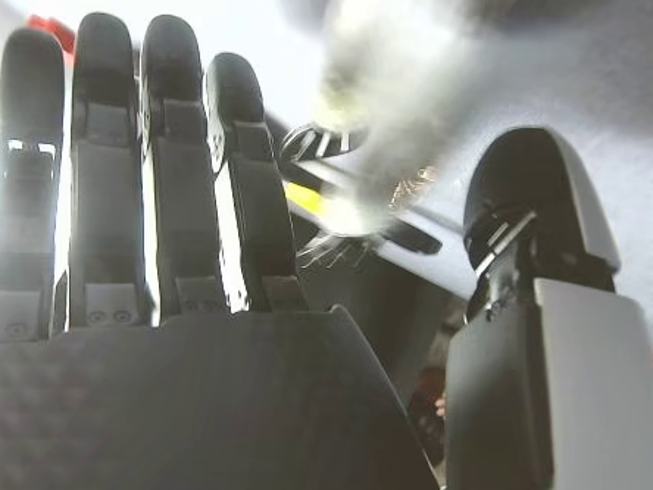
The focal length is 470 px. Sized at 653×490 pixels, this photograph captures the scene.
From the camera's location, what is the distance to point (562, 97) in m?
0.146

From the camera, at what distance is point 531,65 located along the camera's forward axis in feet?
0.452

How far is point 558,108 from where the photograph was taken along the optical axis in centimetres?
15.2

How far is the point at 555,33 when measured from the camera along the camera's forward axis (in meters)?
0.123

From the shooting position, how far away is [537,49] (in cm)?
13.1
